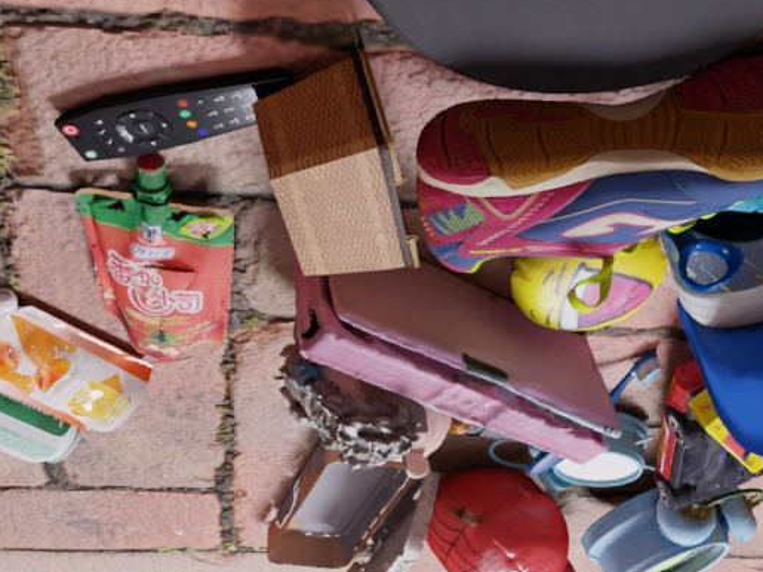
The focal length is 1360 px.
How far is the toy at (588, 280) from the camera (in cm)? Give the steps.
Endpoints: (510, 292), (667, 269)
True size: about 9.2 cm
Size in pixels = sqrt((667 - 510)^2 + (292 - 269)^2) = 159 px
Distance = focal length * true size / size in pixels = 1360 * 9.2 / 159 = 78.7 cm
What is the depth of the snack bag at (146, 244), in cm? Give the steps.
Endpoints: (158, 153), (158, 361)
True size: about 11.7 cm
Size in pixels = 361 - 153 = 208 px
Distance = focal length * true size / size in pixels = 1360 * 11.7 / 208 = 76.5 cm
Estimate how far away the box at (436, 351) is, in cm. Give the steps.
Endpoints: (293, 279), (615, 410)
True size: about 20.7 cm
Size in pixels = sqrt((615 - 293)^2 + (410 - 279)^2) = 348 px
Distance = focal length * true size / size in pixels = 1360 * 20.7 / 348 = 80.9 cm
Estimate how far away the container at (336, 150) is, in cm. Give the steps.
Endpoints: (312, 72), (363, 272)
True size: about 10.3 cm
Size in pixels = sqrt((363 - 312)^2 + (272 - 72)^2) = 206 px
Distance = focal length * true size / size in pixels = 1360 * 10.3 / 206 = 68.0 cm
